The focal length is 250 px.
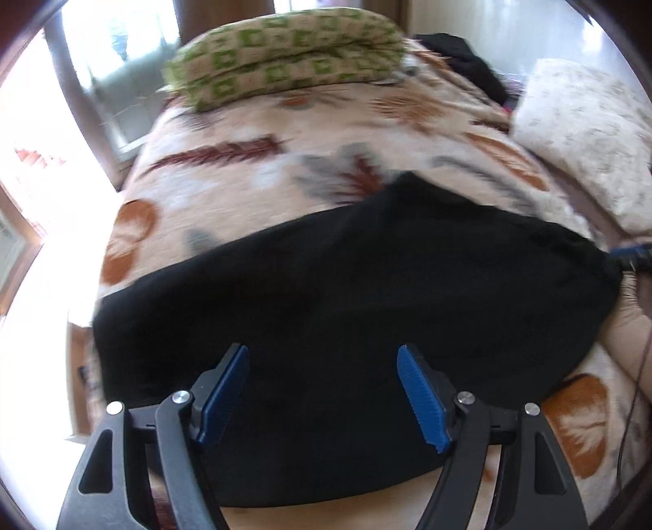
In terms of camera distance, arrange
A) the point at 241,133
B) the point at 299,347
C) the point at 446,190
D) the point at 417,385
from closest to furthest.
the point at 417,385, the point at 299,347, the point at 446,190, the point at 241,133

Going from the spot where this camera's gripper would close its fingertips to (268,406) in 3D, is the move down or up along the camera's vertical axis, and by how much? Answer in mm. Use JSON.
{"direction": "down", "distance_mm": 42}

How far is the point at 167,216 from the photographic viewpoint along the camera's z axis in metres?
0.224

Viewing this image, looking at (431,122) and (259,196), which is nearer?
(259,196)

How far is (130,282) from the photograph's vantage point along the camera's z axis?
7.43 inches

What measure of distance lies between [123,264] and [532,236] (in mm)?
443

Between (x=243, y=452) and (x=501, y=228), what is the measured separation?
29.1 cm

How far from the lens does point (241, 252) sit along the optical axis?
16.9 centimetres

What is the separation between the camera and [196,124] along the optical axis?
326 millimetres

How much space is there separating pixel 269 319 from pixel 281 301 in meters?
0.014

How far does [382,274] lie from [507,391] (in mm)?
135

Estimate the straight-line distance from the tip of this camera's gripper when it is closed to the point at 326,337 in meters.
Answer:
0.027

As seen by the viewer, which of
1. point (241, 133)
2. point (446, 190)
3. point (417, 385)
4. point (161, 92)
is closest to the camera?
point (417, 385)

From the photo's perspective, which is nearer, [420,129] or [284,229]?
[284,229]

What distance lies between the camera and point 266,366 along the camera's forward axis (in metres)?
0.147

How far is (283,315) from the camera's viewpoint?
0.158 metres

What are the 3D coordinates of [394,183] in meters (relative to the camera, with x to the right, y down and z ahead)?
(0.064, -0.085, 0.203)

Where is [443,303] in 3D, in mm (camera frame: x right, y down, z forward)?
(90, 17, 170)

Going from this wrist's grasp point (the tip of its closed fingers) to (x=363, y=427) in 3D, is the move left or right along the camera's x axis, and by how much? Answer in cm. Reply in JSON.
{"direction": "right", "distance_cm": 2.5}

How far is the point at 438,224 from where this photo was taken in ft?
0.672

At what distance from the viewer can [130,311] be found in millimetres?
140

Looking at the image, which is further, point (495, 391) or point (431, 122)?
point (431, 122)

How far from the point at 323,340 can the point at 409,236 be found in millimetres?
110

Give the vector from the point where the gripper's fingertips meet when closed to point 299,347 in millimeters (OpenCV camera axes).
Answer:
(-14, 8, 24)

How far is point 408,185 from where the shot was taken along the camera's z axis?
206mm

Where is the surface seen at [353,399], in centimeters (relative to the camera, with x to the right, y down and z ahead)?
(1.9, 7.3, 13.9)

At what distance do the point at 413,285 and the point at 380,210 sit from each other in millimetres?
67
